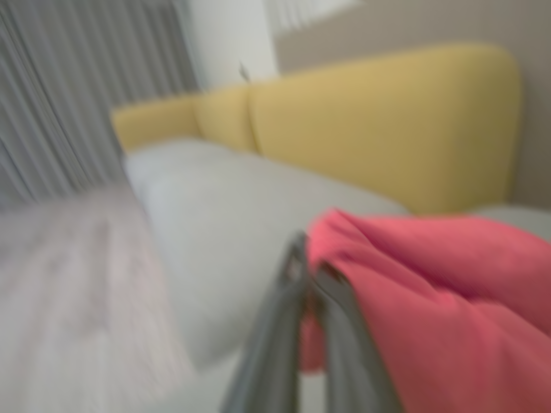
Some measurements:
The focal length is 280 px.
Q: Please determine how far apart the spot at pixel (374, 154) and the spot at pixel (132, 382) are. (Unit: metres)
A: 0.92 m
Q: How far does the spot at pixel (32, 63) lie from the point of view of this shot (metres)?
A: 2.69 m
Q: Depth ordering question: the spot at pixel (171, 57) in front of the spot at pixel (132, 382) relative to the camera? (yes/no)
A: no
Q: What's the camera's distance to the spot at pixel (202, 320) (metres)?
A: 0.49 m
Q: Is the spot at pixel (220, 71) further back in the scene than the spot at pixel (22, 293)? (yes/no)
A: yes
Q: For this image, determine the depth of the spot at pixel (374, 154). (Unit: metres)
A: 0.78 m
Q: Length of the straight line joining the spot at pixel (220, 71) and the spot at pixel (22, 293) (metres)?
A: 2.11 m
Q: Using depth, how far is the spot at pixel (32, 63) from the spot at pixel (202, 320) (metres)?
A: 3.34 m
